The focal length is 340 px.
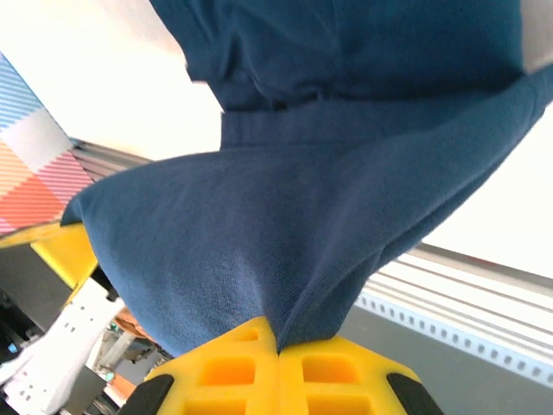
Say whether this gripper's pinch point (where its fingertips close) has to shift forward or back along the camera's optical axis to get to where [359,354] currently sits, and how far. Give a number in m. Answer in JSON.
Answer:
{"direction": "back", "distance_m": 0.024}

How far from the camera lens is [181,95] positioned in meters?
0.316

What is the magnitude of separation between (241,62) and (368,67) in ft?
0.304

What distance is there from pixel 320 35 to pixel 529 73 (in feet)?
0.329

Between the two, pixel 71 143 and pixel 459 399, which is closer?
pixel 459 399

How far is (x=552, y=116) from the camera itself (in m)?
0.159

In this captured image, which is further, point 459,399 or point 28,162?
point 28,162

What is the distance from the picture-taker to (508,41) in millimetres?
141

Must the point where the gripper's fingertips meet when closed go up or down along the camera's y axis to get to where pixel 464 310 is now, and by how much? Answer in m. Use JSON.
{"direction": "down", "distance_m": 0.056}

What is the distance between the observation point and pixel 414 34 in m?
0.155

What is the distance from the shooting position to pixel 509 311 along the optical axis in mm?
267

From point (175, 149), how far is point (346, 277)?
35.1cm

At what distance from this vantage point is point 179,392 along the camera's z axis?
0.190 ft

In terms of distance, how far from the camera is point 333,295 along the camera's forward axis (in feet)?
0.265

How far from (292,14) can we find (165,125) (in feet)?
0.753

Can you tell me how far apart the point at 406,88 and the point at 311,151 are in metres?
0.063

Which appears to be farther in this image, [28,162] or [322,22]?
[28,162]

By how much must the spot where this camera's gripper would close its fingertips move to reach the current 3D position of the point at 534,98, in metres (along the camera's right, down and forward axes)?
(0.108, -0.081, 0.048)

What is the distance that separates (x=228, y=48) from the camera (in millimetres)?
225

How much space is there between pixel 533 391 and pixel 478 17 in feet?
1.183

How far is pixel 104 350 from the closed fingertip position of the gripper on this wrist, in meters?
1.520

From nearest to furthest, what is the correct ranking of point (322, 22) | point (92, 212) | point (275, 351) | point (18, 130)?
point (275, 351)
point (322, 22)
point (92, 212)
point (18, 130)

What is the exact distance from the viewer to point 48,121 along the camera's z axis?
615 millimetres

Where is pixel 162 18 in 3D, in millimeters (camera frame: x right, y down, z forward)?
(-78, -135, 239)

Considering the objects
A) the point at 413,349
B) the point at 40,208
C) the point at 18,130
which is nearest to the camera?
the point at 413,349

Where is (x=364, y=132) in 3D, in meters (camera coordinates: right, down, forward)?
(0.054, -0.045, 0.201)

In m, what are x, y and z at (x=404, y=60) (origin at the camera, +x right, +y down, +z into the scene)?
(0.065, -0.073, 0.166)
